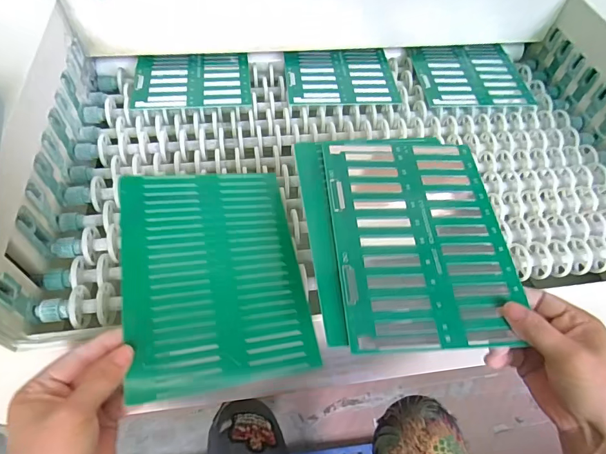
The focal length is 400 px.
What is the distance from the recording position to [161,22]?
0.55 metres

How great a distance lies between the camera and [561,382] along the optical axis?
0.987 ft

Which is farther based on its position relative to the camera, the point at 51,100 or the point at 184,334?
the point at 51,100

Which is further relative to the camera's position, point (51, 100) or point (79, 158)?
point (79, 158)

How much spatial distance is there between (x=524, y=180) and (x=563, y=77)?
23.8 cm

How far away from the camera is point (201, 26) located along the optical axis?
572 millimetres

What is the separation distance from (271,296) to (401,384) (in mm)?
1032

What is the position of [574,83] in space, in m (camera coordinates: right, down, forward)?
(0.407, -0.215, 0.599)

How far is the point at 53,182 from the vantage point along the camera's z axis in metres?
0.44

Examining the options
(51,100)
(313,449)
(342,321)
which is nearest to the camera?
(342,321)

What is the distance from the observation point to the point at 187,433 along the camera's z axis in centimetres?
116.6

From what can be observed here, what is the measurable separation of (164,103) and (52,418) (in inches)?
15.80

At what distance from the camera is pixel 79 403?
26.5 cm

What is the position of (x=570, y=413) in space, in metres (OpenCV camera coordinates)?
(0.203, 0.141, 0.303)

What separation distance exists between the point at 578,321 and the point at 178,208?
0.36 m

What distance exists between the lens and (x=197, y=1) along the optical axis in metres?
0.55

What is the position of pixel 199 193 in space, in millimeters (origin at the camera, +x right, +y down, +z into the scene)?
(-104, -33, 400)

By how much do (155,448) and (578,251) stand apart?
1.19 metres

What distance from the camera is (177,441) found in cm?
116.0

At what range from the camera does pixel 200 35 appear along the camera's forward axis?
0.58 meters

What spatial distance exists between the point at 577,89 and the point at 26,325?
76.0cm

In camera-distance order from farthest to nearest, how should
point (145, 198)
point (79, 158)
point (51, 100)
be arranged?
point (79, 158)
point (51, 100)
point (145, 198)

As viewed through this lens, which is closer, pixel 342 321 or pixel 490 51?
pixel 342 321
